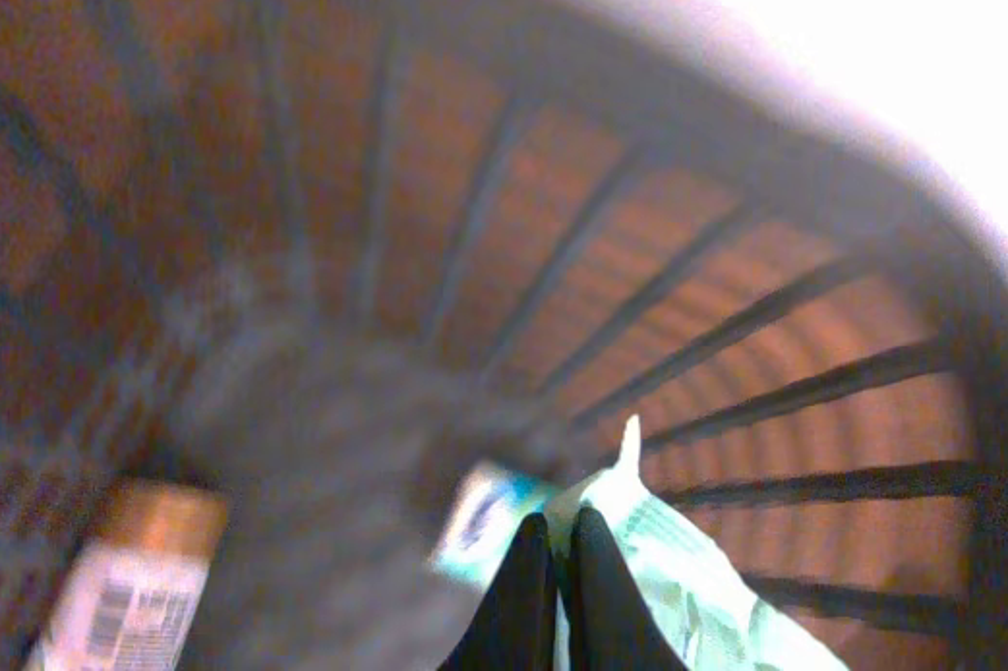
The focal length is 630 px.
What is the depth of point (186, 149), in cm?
23.4
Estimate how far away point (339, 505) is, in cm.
33.6
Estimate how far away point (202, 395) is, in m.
0.330
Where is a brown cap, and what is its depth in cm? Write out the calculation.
Position in the image: (161, 517)
Endpoints: (156, 550), (167, 485)
Apparent span = √((167 − 156)² + (550 − 485)²) = 66 px
Real span ≈ 2.9 cm
Distance = focal length × real span / apparent span = 630 × 2.9 / 66 = 27.7 cm
